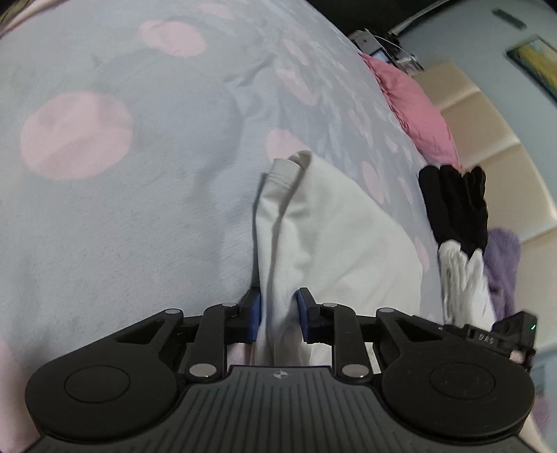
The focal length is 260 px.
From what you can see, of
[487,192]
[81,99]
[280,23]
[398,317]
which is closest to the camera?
[398,317]

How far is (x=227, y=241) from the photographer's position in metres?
0.16

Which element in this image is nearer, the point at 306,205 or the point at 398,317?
the point at 398,317

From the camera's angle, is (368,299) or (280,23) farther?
(280,23)

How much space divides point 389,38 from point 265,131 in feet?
8.12

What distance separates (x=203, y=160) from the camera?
16.7 cm

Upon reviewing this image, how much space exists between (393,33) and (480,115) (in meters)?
1.52

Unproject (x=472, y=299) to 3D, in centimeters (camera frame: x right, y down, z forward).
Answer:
(37.9, 13.1, 39.4)

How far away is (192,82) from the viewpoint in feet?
0.60

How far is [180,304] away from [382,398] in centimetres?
10.7

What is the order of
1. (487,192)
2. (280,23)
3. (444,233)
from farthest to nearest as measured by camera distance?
(487,192)
(444,233)
(280,23)

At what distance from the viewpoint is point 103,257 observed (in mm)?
105

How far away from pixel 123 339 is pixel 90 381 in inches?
1.02

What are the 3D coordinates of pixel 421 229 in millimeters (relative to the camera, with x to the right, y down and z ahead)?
(305, -6, 499)

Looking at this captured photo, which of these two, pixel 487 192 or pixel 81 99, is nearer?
pixel 81 99

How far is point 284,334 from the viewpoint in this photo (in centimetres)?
13.5

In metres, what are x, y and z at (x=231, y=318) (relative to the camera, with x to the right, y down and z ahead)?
(-0.020, 0.036, 0.103)

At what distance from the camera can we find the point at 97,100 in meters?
0.12

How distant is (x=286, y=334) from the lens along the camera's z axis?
0.442 ft

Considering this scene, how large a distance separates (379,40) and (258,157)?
2209 mm

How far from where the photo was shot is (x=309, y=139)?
0.28 m

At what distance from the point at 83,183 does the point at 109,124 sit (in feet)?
0.14

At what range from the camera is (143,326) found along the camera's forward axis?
0.266 feet
